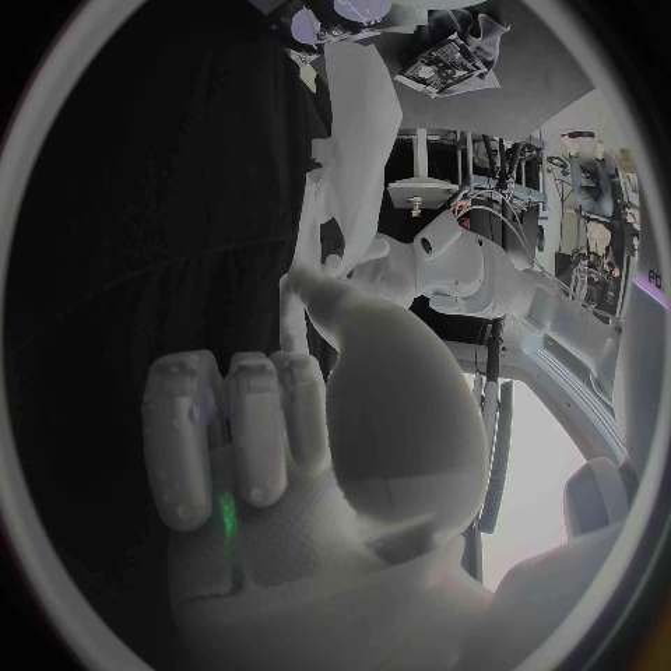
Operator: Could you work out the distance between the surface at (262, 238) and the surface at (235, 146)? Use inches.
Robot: It's about 10.3 in.
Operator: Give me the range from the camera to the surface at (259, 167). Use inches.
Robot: It's 20.0 in away.
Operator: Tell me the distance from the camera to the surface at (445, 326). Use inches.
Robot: Around 106.4 in.
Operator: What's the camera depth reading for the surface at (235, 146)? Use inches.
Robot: The depth is 15.8 in.
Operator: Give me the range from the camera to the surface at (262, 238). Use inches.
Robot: 23.3 in or so.
